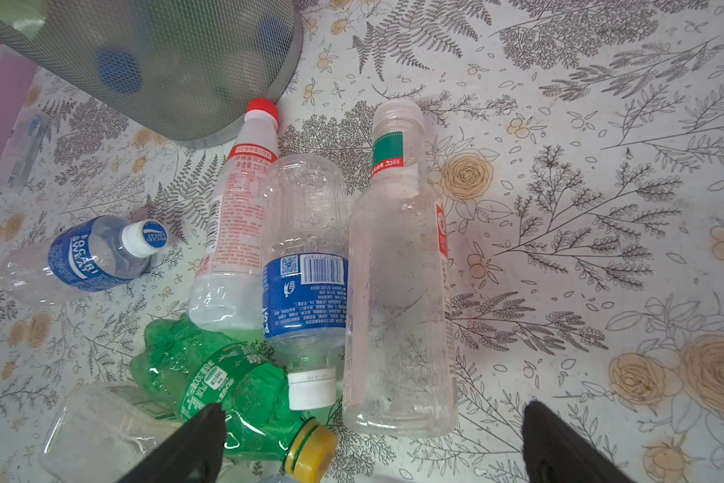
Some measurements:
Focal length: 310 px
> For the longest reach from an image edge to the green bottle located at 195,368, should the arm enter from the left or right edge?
right
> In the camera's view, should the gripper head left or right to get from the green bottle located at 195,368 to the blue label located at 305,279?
right
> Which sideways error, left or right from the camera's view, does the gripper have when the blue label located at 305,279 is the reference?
right
